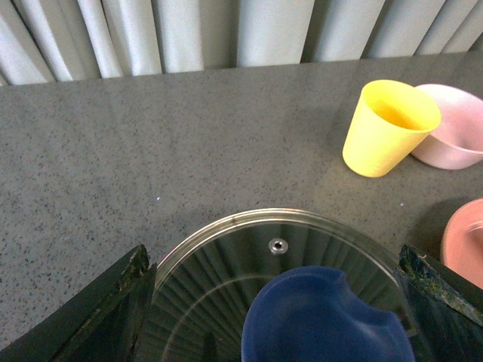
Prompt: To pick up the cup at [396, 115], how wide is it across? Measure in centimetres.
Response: 7.2 cm

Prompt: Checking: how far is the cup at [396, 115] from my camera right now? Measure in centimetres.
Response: 32.2 cm

